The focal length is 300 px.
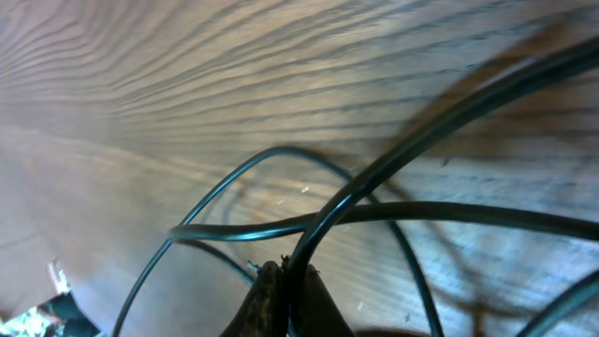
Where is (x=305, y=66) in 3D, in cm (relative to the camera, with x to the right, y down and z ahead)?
(0.3, -4.0, 12.3)

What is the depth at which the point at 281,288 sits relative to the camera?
7.5cm

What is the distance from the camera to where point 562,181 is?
86mm

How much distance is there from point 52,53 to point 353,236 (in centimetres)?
30.3

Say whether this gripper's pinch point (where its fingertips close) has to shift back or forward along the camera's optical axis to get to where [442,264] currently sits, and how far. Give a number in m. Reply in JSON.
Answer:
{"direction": "forward", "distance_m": 0.023}

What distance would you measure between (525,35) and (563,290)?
0.08 metres

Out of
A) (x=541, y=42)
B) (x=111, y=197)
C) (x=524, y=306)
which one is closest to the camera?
(x=541, y=42)

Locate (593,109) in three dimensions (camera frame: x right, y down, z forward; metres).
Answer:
(0.076, -0.015, 0.078)

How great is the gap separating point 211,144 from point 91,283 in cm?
49.2

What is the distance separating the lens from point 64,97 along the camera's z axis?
0.28m

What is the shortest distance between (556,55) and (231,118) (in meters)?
0.13

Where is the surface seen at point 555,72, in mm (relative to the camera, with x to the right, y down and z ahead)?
(68, -25, 79)

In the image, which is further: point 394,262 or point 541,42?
point 394,262

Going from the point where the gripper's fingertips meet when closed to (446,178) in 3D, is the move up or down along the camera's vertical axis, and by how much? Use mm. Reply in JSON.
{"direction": "up", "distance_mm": 31}

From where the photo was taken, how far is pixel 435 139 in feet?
0.32

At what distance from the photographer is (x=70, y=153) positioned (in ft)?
1.09

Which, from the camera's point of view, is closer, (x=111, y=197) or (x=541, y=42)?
(x=541, y=42)

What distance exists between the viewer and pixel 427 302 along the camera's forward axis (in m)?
0.12

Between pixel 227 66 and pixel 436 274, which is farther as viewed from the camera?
pixel 227 66

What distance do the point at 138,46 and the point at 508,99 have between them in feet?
0.64

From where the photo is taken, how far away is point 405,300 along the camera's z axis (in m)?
0.13

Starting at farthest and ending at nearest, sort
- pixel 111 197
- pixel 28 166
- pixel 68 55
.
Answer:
pixel 28 166
pixel 111 197
pixel 68 55

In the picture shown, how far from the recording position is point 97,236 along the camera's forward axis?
1.248ft

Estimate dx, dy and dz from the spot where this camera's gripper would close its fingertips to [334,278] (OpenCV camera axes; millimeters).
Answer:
(19, 22, 61)

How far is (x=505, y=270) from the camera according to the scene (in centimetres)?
10.4

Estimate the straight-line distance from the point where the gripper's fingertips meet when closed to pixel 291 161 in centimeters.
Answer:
6.2
